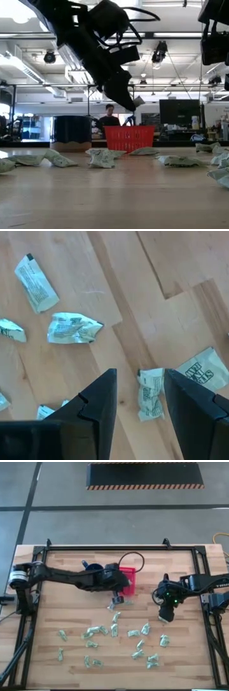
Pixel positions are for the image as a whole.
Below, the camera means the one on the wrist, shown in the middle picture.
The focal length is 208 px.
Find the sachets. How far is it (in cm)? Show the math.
Position in the image: (72, 328)
Endpoints: (75, 313), (75, 343)
Size in pixels = 343 - 313 = 30 px
Actual size: about 3.0 cm
Distance = focal length * actual size / size in pixels = 208 * 3.0 / 30 = 20.8 cm
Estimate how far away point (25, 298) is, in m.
0.232
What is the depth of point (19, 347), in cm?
23.8
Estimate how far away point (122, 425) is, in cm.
20.6
